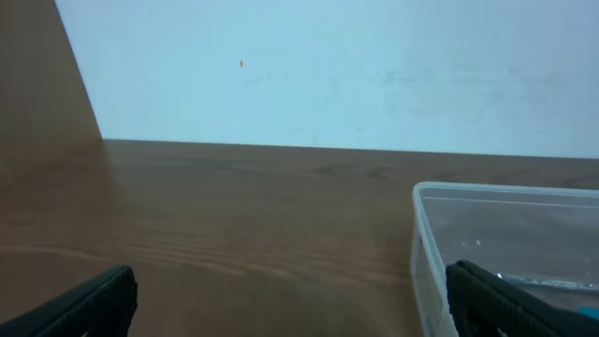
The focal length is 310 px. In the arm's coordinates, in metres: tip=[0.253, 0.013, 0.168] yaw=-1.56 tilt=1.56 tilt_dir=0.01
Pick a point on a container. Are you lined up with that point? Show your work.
Container: pixel (520, 229)
Going straight down, the gripper lands: below the image
Offset right in the image ≈ 0.229 m
Offset up in the image ≈ 0.182 m
Image right, in the arm's axes = (cos(yaw), sin(yaw)) = (cos(-1.56), sin(-1.56)) = (0.011, -1.000)
Image up, in the arm's axes = (-sin(yaw), cos(yaw)) = (1.000, 0.011)
Move = offset right · image right + offset up · image up = 0.229 · (0.011, -1.000) + 0.182 · (1.000, 0.011) = (0.185, -0.227) m
Target = tip + move = (0.253, 0.013) + (0.185, -0.227) = (0.438, -0.214) m
Length of the move = √(0.185² + (-0.227)²) = 0.293 m
Lined up (within 0.02 m)? 0.293 ≥ 0.02, so no
